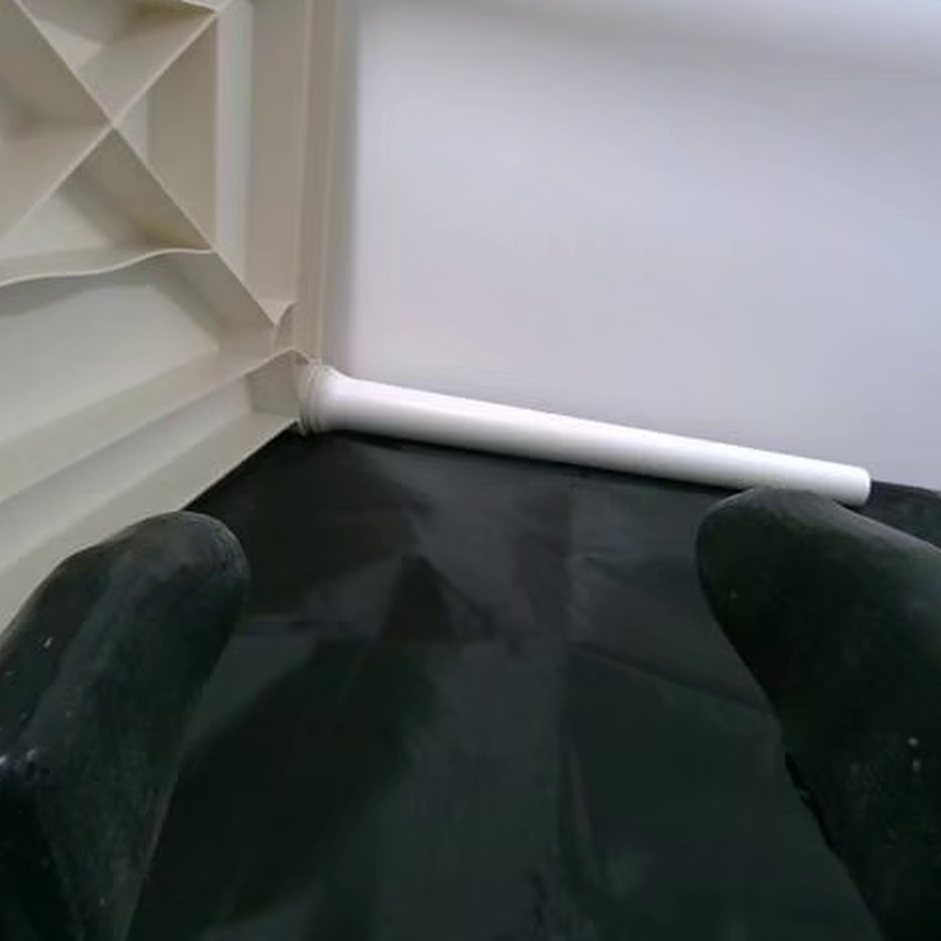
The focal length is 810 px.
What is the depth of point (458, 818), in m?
0.262
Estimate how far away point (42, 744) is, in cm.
6.1
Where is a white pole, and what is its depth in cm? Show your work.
Location: (342, 402)
Endpoints: (302, 396), (866, 472)
Apparent span = √((866 − 302)² + (472 − 396)²) = 569 px
Physical span ≈ 38.8 cm
Depth = focal length × physical span / apparent span = 810 × 38.8 / 569 = 55.2 cm
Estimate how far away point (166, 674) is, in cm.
7.7
